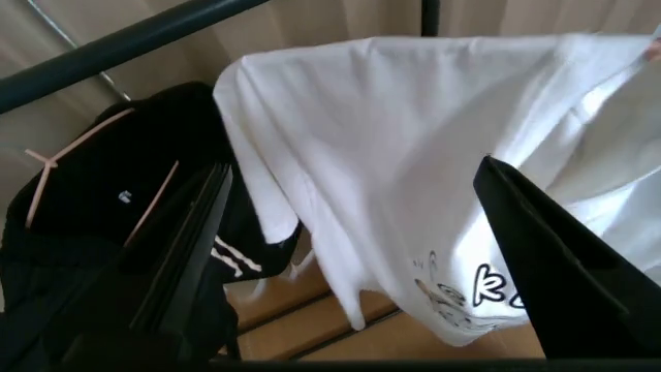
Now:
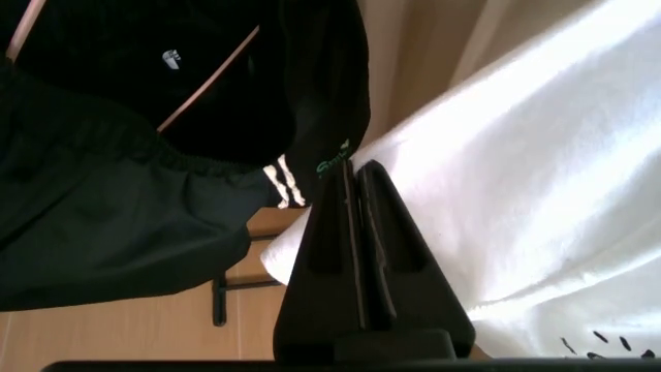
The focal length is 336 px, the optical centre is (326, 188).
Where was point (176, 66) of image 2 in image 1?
[128, 200]
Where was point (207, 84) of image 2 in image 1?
[152, 205]
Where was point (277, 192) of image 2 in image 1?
[225, 264]
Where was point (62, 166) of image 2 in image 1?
[64, 280]
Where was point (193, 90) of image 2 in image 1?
[144, 211]
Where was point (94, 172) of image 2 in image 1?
[84, 279]
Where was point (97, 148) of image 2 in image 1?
[83, 263]
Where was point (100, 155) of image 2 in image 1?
[86, 267]
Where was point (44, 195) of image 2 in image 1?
[56, 301]
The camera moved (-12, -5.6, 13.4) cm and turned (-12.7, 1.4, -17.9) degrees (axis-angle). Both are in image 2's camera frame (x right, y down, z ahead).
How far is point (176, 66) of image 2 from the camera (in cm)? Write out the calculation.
Same point in image 1: (128, 200)
Lens distortion: small
Without the rotation = (128, 200) rotated by (12.7, -1.4, 17.9) degrees = (127, 59)
Shift in x = 127 - 176 = -49 px
Pixels from centre = 127 - 326 = -199 px
Depth = (focal length × move right - pixels from centre × move ahead) / shift = (336 × (-12) - (-199) × 13.4) / (-49) = (-4032 - (-2666.6)) / (-49) = -1365.4 / (-49) = 27.9 cm
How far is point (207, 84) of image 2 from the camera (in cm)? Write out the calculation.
Same point in image 1: (152, 205)
Lens distortion: small
Without the rotation = (152, 205) rotated by (12.7, -1.4, 17.9) degrees = (151, 72)
Shift in x = 151 - 207 = -56 px
Pixels from centre = 151 - 326 = -175 px
Depth = (focal length × move right - pixels from centre × move ahead) / shift = (336 × (-12) - (-175) × 13.4) / (-56) = (-4032 - (-2345)) / (-56) = -1687 / (-56) = 30.1 cm
